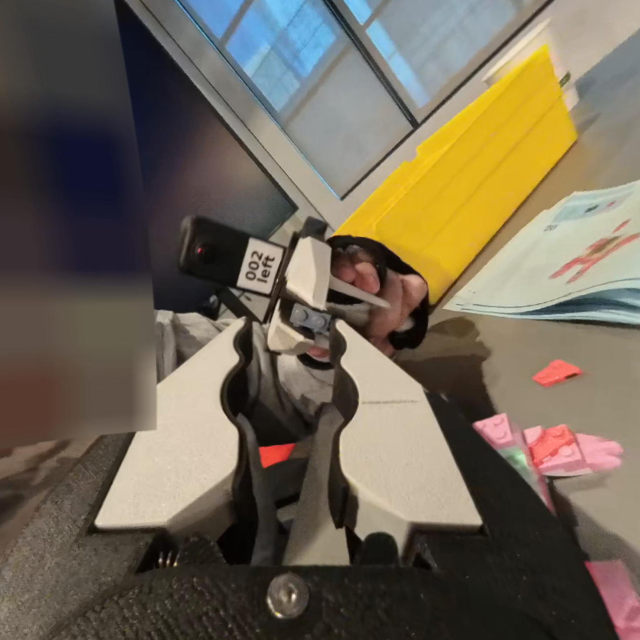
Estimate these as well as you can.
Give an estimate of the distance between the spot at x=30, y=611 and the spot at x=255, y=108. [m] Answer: 3.21 meters.
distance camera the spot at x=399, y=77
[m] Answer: 2.60 meters.
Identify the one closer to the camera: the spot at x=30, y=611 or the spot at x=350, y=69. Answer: The spot at x=30, y=611.
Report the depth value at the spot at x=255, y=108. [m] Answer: 2.79 meters.
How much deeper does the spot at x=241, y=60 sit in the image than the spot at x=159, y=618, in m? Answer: 2.66 meters.
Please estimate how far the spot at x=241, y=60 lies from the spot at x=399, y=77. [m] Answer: 1.14 meters.
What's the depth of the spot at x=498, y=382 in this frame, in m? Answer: 0.22 meters.
